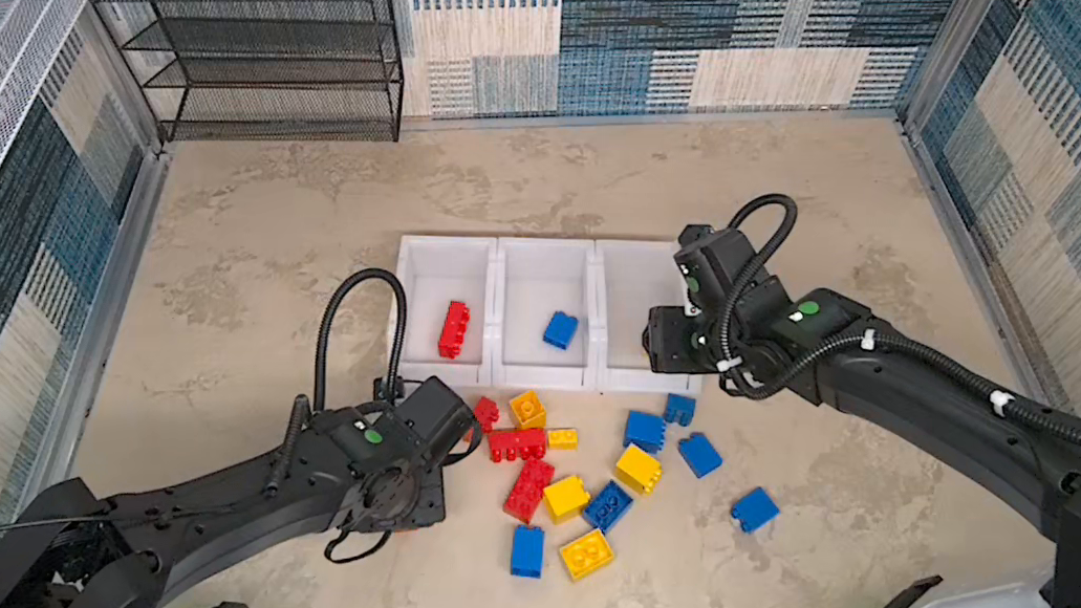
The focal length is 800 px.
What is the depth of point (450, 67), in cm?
118.9
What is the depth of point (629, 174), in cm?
117.2
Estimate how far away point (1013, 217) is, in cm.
104.3
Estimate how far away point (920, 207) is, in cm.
112.4
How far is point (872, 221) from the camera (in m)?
1.11
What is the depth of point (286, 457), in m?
0.56
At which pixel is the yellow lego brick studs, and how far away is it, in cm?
(530, 413), 89.4 cm
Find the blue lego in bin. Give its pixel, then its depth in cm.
(561, 329), 99.6 cm
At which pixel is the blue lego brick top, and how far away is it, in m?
(678, 410), 0.907 m
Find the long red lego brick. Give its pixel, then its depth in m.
(456, 315), 0.993 m
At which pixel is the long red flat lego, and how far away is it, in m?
(509, 444), 0.878 m
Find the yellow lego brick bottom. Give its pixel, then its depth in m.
(566, 497), 0.849 m
